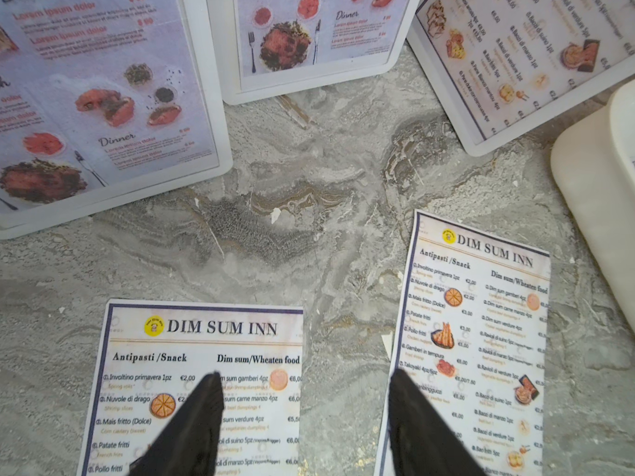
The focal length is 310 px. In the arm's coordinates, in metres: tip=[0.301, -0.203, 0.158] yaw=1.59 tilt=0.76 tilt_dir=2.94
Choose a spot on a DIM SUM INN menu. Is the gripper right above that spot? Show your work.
DIM SUM INN menu: at (469, 348)
Spot straight below the gripper: (266, 333)
Offset right in the picture ≈ 0.167 m
Offset up in the picture ≈ -0.015 m
Picture right, in the arm's axes = (cos(yaw), sin(yaw)) = (cos(1.59), sin(1.59)) = (-0.019, 1.000)
Picture up, in the arm's axes = (-sin(yaw), cos(yaw)) = (-1.000, -0.019)
Move = offset right * picture right + offset up * picture up = 0.167 * (-0.019, 1.000) + (-0.015) * (-1.000, -0.019) = (0.012, 0.167) m
New position = tip + move = (0.301, -0.203) + (0.012, 0.167) = (0.313, -0.036) m
Length of the move = sqrt(0.012^2 + 0.167^2) = 0.167 m
Lined up (within 0.02 m)? 0.167 >= 0.02, so no
